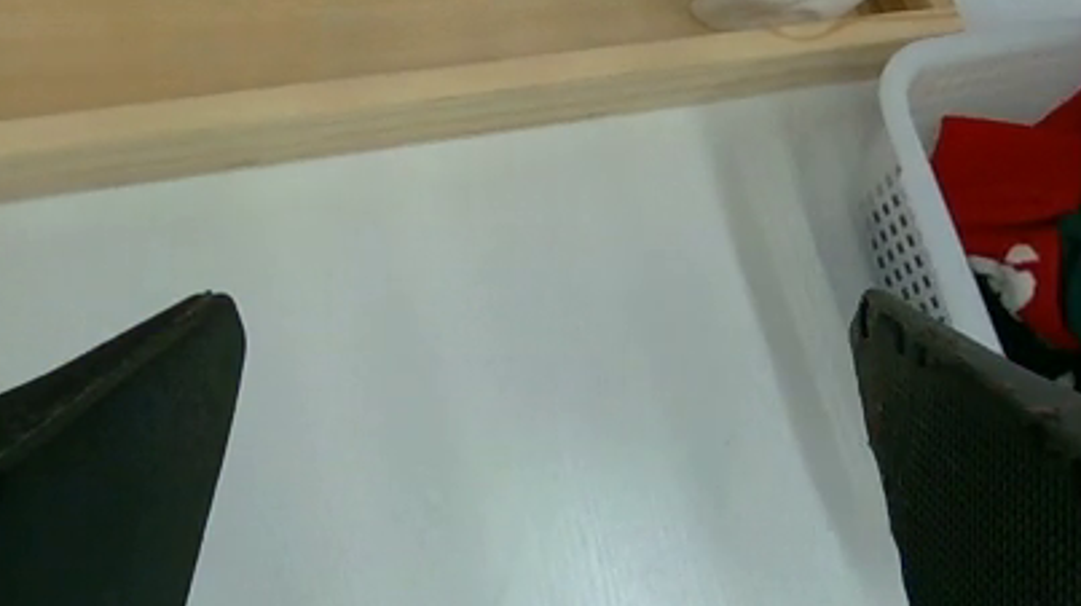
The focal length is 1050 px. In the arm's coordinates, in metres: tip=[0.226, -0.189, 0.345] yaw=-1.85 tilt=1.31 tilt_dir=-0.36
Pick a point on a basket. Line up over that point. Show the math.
Basket: at (983, 73)
Spot straight below the gripper: (316, 545)
Gap right in the picture ≈ 0.300 m
Gap up in the picture ≈ 0.222 m
Picture right, in the arm's axes = (cos(yaw), sin(yaw)) = (cos(-1.85), sin(-1.85)) = (-0.276, -0.961)
Picture up, in the arm's axes = (-sin(yaw), cos(yaw)) = (0.961, -0.276)
Move = gap right · picture right + gap up · picture up = 0.300 · (-0.276, -0.961) + 0.222 · (0.961, -0.276) = (0.131, -0.350) m
New position = tip + move = (0.226, -0.189) + (0.131, -0.350) = (0.357, -0.539) m
Distance to move = √(0.131² + (-0.350)²) = 0.374 m
Lined up before the move (within 0.02 m)? 0.374 ≥ 0.02, so no
